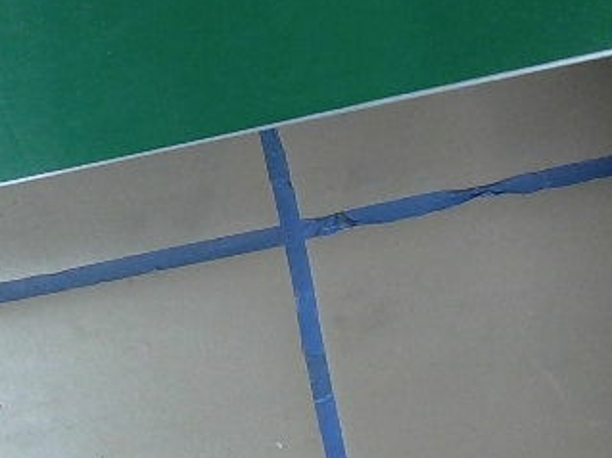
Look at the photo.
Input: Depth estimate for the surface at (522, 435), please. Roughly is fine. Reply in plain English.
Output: Its depth is about 46 centimetres.
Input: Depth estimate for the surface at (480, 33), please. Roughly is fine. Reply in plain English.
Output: Its depth is about 37 centimetres.
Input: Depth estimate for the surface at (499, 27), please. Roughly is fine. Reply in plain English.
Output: Its depth is about 37 centimetres.
